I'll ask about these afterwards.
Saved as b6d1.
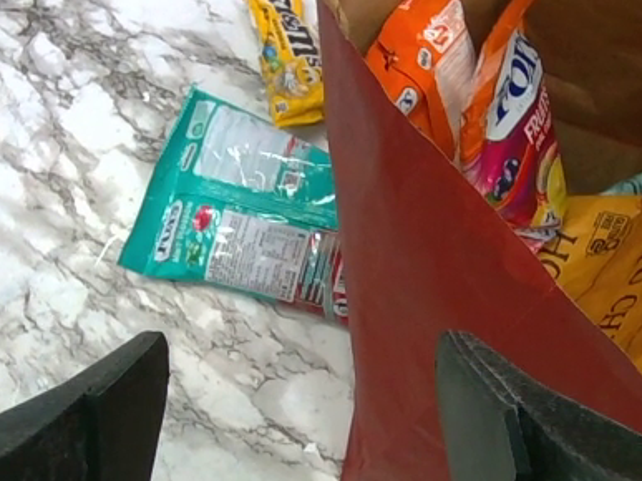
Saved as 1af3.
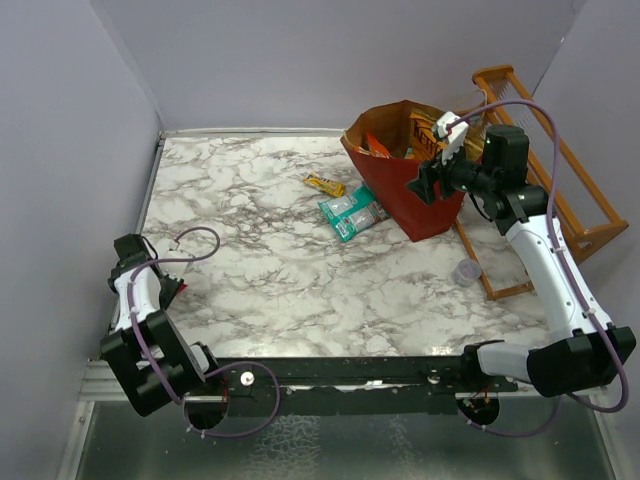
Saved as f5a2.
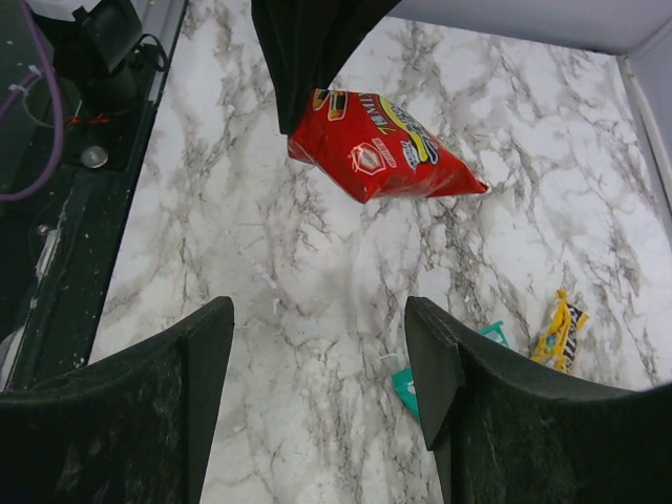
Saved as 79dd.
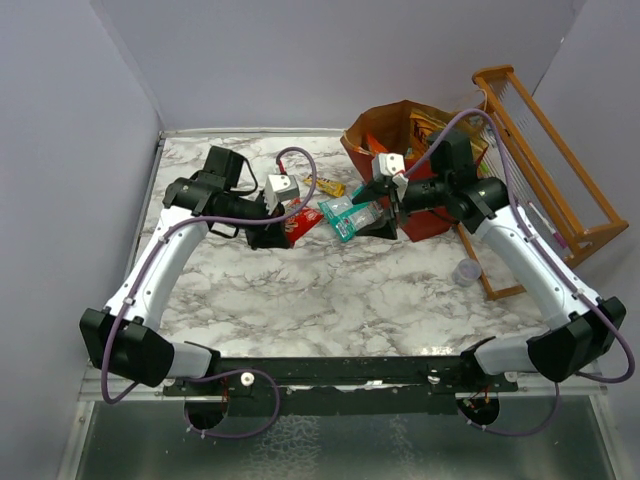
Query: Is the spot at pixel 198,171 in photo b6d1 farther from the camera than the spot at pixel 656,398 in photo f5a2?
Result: Yes
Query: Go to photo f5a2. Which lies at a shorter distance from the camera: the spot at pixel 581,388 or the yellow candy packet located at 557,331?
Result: spot at pixel 581,388
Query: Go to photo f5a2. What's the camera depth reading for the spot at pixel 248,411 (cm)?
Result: 40.7
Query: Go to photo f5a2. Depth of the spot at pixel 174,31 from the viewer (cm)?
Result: 57.9
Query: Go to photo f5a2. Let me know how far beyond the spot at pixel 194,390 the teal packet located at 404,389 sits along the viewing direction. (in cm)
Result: 32.0
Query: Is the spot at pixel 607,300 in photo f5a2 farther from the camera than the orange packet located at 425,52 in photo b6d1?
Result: Yes
